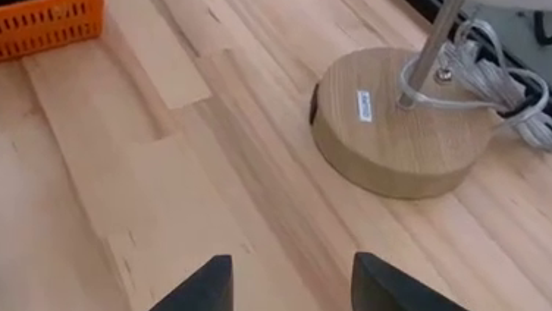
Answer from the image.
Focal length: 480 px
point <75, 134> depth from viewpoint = 37.5 centimeters
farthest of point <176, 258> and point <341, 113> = point <341, 113>
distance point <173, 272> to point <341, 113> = 17.4 centimeters
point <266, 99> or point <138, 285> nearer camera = point <138, 285>
